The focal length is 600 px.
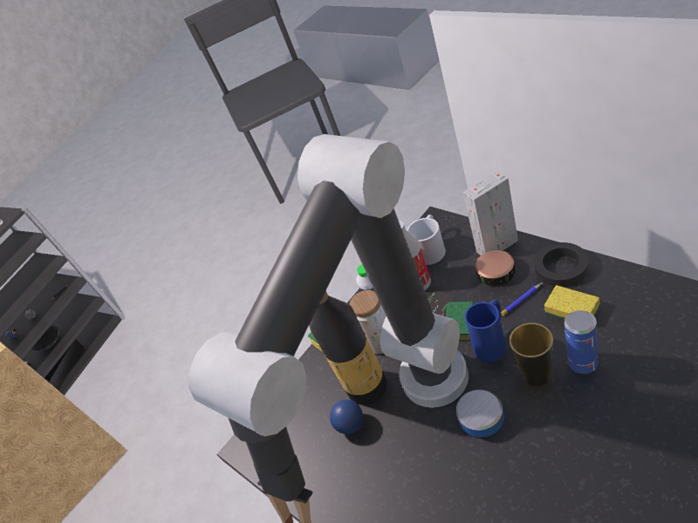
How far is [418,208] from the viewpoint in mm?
2629

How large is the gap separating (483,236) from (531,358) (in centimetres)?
36.6

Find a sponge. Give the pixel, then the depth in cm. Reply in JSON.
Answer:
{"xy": [570, 302], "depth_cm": 121.9}

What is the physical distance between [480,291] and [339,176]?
653 millimetres

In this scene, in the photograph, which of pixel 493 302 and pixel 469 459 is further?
pixel 493 302

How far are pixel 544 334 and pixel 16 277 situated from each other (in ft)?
7.203

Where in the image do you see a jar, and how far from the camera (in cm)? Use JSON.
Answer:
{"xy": [369, 316], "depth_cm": 122.2}

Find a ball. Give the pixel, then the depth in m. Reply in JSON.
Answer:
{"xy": [346, 417], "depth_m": 1.157}

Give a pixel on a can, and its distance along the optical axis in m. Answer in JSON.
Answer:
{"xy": [581, 341], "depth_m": 1.059}

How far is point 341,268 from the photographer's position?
99.03 inches

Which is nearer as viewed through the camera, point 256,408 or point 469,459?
point 256,408

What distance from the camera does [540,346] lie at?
3.738 ft

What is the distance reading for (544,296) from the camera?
50.50 inches

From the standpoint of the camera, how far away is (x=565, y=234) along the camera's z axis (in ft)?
5.315

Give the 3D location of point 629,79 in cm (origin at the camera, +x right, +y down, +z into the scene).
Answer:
(55.5, -36.0, 118.8)

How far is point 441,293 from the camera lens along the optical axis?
137.6 cm

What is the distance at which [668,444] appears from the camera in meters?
1.000

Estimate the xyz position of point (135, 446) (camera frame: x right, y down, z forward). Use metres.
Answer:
(-0.782, 0.680, 2.201)

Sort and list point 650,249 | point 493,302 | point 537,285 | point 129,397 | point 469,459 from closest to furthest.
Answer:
point 469,459
point 493,302
point 537,285
point 650,249
point 129,397

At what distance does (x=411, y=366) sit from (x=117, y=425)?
1583 millimetres

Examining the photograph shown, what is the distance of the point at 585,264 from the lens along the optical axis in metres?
1.278
